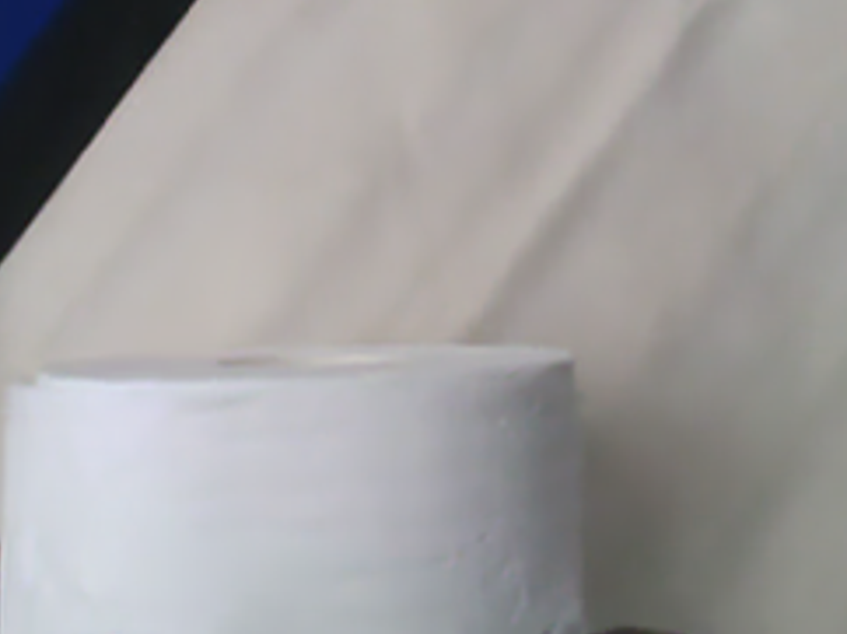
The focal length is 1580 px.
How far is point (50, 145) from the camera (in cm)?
37.8
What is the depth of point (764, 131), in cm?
38.6
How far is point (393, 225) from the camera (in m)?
0.38
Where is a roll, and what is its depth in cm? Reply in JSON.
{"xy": [295, 513], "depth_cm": 27.4}
